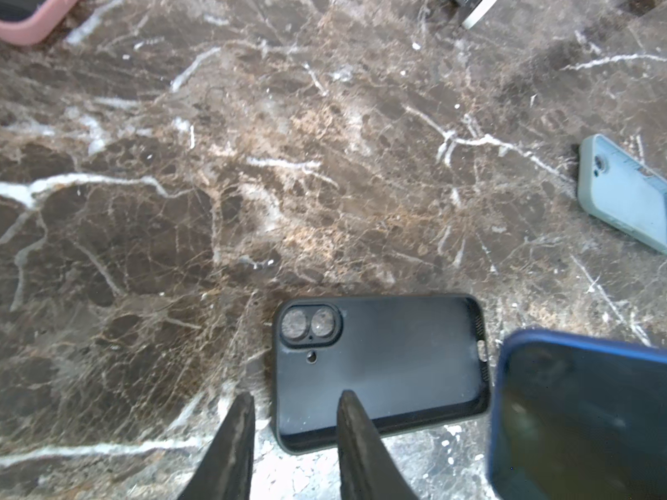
the phone case @ x=399, y=353 distance (gripper tips): 0.11 m
the blue-edged phone distance (gripper tips): 0.09 m
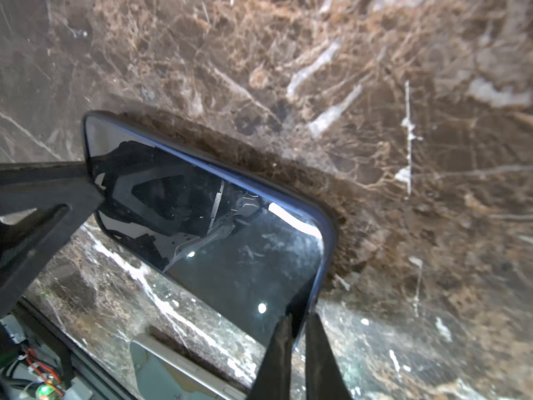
the phone @ x=169, y=377 distance (gripper tips): 0.14 m
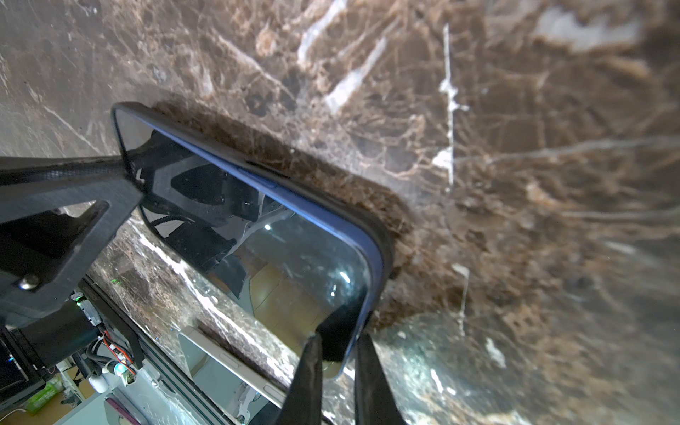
the phone @ x=296, y=253 distance (gripper tips): 0.04 m
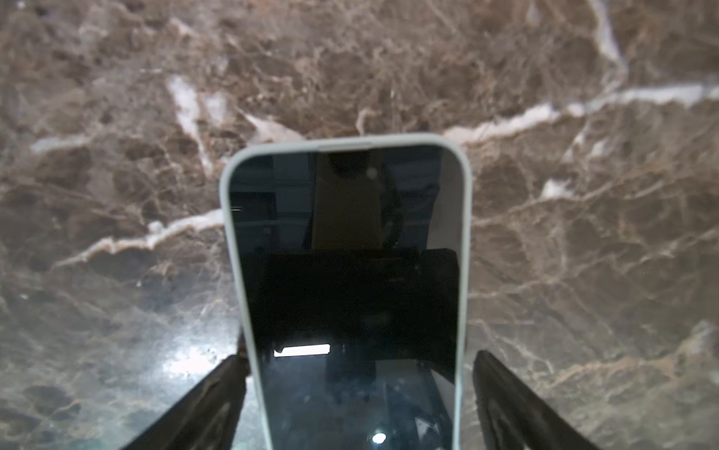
the phone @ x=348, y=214 distance (gripper tips): 0.05 m
